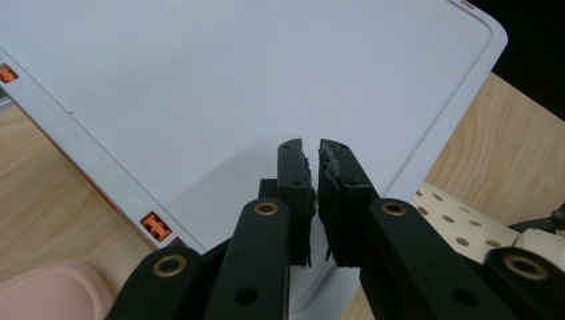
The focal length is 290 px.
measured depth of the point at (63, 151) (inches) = 4
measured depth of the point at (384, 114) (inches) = 5
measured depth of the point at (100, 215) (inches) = 10
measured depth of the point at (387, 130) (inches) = 5
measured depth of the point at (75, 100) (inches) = 4
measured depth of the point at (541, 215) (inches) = 14
